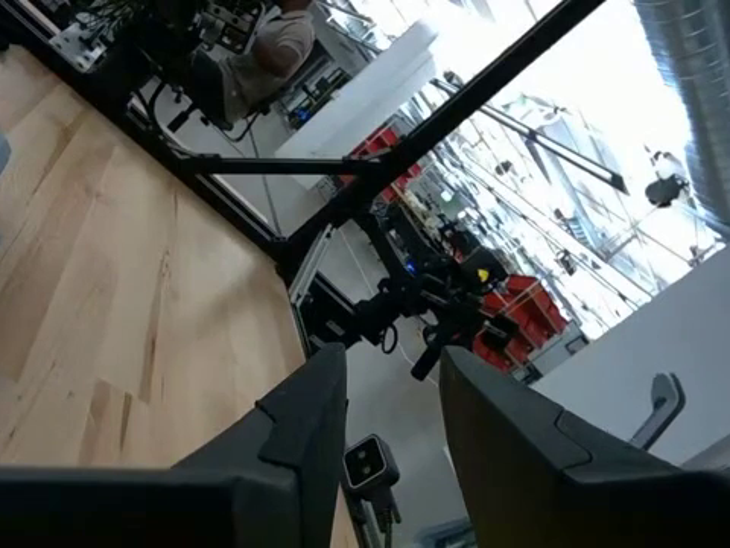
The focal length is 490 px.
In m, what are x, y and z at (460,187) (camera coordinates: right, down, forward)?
(0.886, -0.807, 4.676)

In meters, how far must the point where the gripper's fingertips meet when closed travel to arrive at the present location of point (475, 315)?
0.776

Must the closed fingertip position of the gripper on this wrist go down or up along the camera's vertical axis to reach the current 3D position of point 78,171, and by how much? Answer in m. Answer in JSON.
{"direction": "up", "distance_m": 0.122}

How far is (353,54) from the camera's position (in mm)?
4358

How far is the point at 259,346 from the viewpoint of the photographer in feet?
1.796

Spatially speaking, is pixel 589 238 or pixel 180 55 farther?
pixel 589 238

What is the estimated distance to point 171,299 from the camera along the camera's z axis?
1.508 ft

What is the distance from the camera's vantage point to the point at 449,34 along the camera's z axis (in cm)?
404.4

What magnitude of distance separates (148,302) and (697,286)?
3693 mm

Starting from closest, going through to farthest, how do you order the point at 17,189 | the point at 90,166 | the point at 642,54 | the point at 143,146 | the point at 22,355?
the point at 22,355
the point at 17,189
the point at 90,166
the point at 143,146
the point at 642,54

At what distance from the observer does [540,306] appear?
4.094 m

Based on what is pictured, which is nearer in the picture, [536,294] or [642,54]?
[642,54]

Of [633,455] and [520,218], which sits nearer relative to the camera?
[633,455]

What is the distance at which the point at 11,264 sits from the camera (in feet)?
1.043

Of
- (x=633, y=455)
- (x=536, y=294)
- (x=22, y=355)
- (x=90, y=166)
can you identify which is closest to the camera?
(x=633, y=455)

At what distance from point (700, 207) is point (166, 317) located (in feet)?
12.793

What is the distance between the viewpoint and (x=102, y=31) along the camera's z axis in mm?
604

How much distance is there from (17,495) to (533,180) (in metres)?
4.791

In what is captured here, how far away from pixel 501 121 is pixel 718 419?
2.864 m

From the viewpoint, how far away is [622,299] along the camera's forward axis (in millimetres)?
4069

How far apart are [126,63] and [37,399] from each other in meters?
0.502

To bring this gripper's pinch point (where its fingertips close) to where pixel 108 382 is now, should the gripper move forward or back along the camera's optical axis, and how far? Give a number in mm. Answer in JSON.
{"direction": "forward", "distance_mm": 211}

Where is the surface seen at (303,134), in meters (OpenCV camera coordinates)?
(-0.522, -1.169, 4.127)

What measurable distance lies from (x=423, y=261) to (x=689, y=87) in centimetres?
276.9

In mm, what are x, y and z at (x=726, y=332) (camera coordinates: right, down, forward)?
(2151, 349, 3000)

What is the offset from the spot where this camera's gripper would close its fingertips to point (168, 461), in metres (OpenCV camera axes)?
(-0.135, 0.104, 0.207)

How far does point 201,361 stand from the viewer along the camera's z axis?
1.417ft
